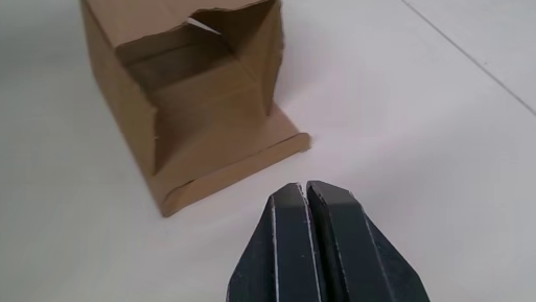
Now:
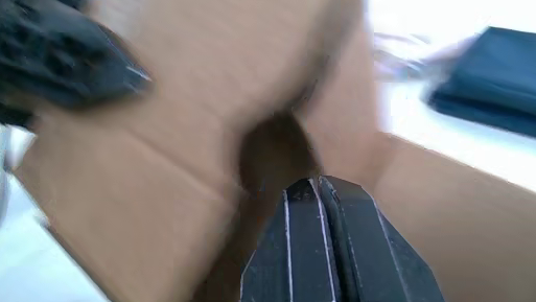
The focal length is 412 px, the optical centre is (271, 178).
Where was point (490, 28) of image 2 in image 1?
out of view
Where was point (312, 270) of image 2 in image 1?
on the gripper
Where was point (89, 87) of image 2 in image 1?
out of view
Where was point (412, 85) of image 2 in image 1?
out of view
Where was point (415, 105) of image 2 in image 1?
out of view
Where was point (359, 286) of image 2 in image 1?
on the gripper
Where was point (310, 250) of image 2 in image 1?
on the gripper
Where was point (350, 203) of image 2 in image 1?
on the gripper
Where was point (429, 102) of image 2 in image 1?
out of view
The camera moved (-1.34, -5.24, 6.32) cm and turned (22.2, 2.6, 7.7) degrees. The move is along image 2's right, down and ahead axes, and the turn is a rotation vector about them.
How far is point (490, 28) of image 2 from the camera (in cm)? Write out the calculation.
In image 1: out of view, so can't triangulate
Depth by eye: about 50.8 cm
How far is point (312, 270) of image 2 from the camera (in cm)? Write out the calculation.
In image 1: it moves with the camera, so can't triangulate
Depth by eye: about 6.4 cm
